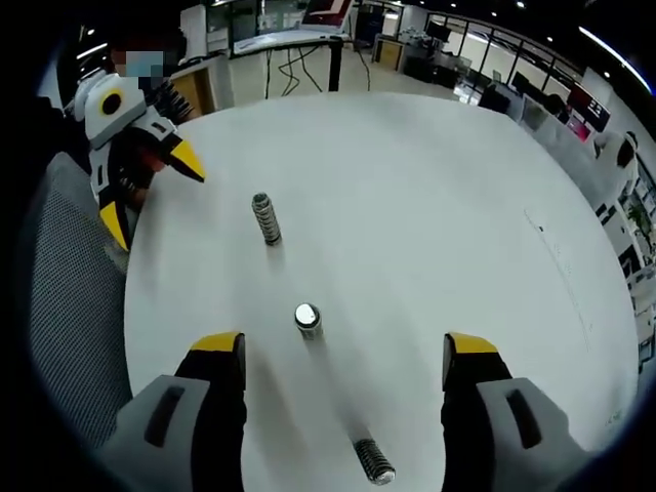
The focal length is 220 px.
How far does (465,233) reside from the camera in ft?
0.746

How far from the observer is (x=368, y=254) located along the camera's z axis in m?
0.203

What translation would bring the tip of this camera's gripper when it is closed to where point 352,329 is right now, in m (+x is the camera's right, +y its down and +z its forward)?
(0.008, 0.008, 0.038)

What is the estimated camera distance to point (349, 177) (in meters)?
0.263

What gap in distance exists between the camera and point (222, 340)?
0.256 feet

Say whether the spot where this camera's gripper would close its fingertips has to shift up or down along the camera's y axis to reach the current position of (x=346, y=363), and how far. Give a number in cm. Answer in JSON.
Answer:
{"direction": "down", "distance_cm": 3.1}

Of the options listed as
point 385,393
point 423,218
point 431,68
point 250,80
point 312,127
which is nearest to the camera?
point 385,393

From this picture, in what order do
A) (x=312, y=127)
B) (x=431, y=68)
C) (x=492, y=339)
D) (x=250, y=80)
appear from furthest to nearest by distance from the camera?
(x=431, y=68) > (x=250, y=80) > (x=312, y=127) > (x=492, y=339)

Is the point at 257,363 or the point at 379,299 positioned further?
the point at 379,299

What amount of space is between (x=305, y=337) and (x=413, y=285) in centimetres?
10.5

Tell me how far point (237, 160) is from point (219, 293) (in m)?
0.200

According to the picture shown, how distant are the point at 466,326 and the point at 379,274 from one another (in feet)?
0.329

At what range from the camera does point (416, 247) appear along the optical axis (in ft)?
0.693

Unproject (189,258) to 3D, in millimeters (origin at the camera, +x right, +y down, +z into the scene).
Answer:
(-152, 17, 186)

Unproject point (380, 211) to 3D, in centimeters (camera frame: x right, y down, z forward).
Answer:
(4.9, -3.4, 23.5)

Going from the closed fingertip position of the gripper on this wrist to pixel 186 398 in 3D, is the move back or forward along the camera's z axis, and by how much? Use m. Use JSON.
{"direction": "back", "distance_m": 0.086}

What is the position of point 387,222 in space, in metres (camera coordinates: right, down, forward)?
(0.055, -0.021, 0.226)

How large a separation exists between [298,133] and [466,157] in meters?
0.306

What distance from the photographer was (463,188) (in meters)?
0.276

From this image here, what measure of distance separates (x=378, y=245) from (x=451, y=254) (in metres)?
0.082

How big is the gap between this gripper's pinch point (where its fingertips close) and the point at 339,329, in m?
0.038

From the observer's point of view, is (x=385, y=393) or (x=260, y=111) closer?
(x=385, y=393)

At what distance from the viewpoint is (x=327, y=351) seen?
0.500 ft

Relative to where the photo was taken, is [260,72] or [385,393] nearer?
[385,393]

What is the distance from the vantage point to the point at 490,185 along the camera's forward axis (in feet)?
0.962

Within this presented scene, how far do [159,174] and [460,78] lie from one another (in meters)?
5.181

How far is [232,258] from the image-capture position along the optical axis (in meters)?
0.190
